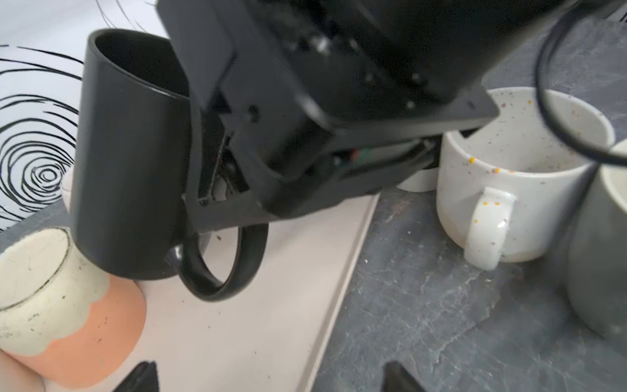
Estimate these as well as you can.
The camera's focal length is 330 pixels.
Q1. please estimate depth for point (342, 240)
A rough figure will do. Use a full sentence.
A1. In this image, the depth of point (342, 240) is roughly 31 centimeters.

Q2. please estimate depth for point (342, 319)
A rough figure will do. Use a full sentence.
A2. In this image, the depth of point (342, 319) is roughly 26 centimeters.

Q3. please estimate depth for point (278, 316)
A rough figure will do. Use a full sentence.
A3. In this image, the depth of point (278, 316) is roughly 27 centimeters.

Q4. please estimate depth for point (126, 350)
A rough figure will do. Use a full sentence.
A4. In this image, the depth of point (126, 350) is roughly 26 centimeters.

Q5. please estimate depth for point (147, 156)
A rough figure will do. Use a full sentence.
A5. In this image, the depth of point (147, 156) is roughly 14 centimeters.

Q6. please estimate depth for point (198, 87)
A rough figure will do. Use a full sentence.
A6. In this image, the depth of point (198, 87) is roughly 6 centimeters.

